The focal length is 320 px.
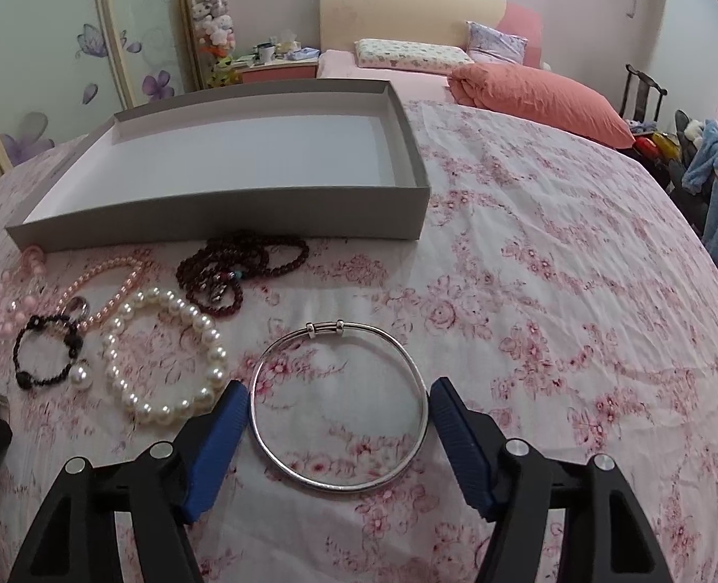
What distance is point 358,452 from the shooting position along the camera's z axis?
110 mm

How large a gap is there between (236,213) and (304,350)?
8.0cm

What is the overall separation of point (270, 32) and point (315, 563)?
7.848 ft

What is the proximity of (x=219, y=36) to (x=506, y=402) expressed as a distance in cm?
225.4

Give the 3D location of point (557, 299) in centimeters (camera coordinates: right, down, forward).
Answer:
(11.3, 0.4, 15.8)

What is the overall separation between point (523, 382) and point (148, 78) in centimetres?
200.1

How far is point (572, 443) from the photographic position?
0.109 meters

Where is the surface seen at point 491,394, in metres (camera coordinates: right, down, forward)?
(0.057, 0.043, 0.125)

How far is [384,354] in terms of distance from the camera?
136mm

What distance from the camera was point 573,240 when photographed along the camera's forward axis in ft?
0.630

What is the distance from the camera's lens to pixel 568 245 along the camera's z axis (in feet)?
0.614

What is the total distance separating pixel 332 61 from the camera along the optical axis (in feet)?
4.851

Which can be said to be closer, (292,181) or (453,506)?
(453,506)

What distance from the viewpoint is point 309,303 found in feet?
0.493

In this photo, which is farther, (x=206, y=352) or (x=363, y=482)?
(x=206, y=352)

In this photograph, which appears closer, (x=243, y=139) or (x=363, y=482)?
(x=363, y=482)

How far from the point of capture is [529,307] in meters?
0.154

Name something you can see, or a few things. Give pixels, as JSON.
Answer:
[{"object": "thin silver bangle", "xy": [341, 486]}]
